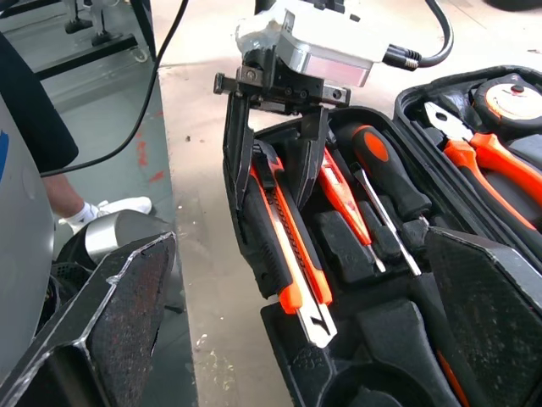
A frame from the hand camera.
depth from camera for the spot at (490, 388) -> Roughly 7.0 centimeters.
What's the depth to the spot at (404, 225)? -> Around 20.6 centimeters.
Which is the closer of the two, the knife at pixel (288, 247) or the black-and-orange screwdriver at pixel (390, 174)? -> The nearer one is the knife.
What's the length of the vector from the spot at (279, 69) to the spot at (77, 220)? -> Straight line: 96.8 centimeters.
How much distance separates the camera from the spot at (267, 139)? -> Looks like 25.6 centimeters.
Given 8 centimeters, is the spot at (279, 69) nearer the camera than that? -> nope
